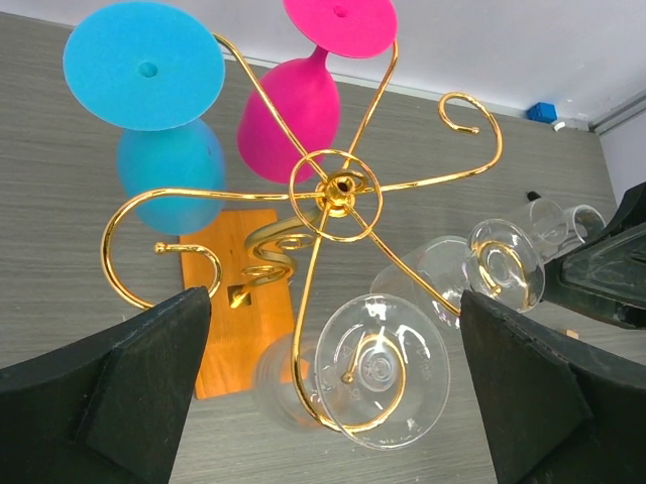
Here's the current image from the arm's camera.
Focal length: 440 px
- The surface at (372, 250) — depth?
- Roughly 61.5 cm.
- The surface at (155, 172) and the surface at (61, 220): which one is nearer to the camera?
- The surface at (155, 172).
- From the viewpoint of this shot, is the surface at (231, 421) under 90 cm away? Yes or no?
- Yes.
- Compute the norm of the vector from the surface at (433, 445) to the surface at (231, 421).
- Roughly 26.3 cm.
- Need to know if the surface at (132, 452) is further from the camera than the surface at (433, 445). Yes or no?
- No.
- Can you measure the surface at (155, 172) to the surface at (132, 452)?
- Roughly 22.2 cm.
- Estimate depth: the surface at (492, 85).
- Roughly 75.9 cm.
